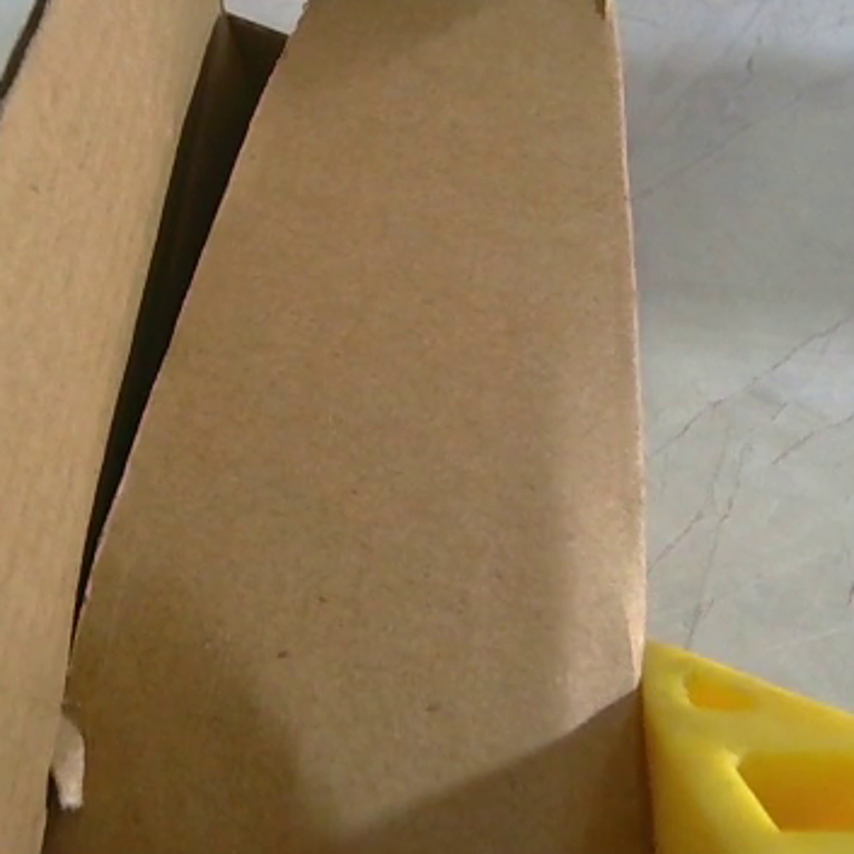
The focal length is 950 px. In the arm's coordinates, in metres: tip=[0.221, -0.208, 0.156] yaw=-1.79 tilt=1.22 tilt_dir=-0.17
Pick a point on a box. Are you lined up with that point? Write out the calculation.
Box: pixel (257, 354)
Where the gripper would land if lowered vertically: (340, 710)
Error right in the picture ~ -0.006 m
Error up in the picture ~ 0.029 m
Picture right, in the arm's axes = (cos(yaw), sin(yaw)) = (cos(-1.79), sin(-1.79)) = (-0.217, -0.976)
Picture up, in the arm's axes = (-sin(yaw), cos(yaw)) = (0.976, -0.217)
Move = error right * picture right + error up * picture up = -0.006 * (-0.217, -0.976) + 0.029 * (0.976, -0.217) = (0.030, 0.000) m
Goal = tip + move = (0.221, -0.208) + (0.030, 0.000) = (0.251, -0.208) m
Distance to move = sqrt(0.030**2 + 0.000**2) = 0.030 m
Lined up (within 0.02 m)? 0.030 >= 0.02, so no
